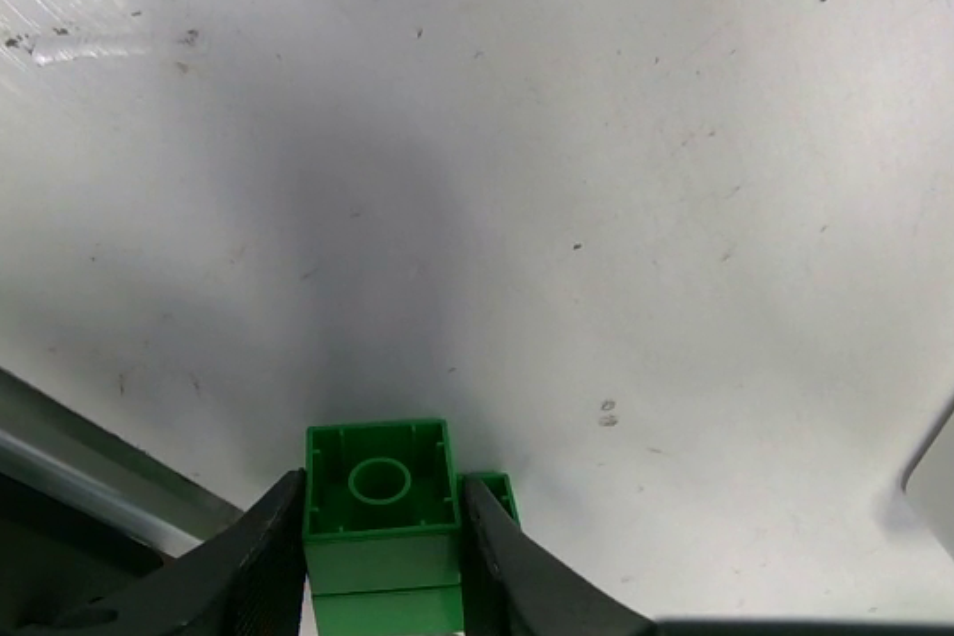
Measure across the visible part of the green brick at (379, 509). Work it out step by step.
Real span ≈ 3.5 cm
Edges: (374, 423), (385, 589)
Apparent span = √((385 − 374)² + (589 − 423)²) = 166 px
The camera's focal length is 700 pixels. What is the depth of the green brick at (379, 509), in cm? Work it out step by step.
Depth = focal length × real span ÷ apparent span = 700 × 3.5 ÷ 166 = 14.8 cm
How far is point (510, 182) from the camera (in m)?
0.121
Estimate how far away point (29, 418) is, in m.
0.142
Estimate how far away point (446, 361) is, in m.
0.147
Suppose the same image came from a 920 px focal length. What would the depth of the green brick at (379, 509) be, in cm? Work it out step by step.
Depth = focal length × real span ÷ apparent span = 920 × 3.5 ÷ 166 = 19.4 cm
